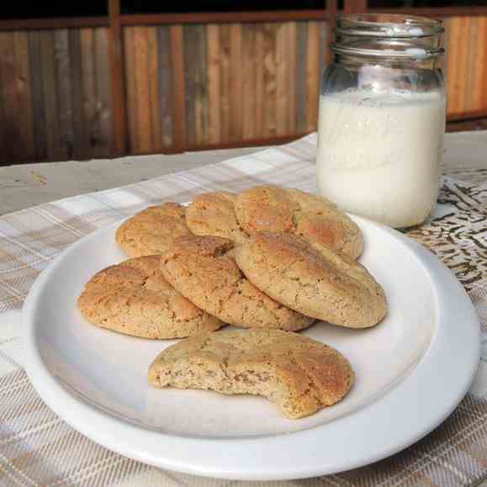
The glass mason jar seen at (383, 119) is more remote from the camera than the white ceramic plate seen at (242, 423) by 23 cm.
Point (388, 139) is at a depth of 72 cm.
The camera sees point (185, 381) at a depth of 51 cm.
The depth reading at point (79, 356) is 54 cm.
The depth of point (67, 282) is 61 cm.
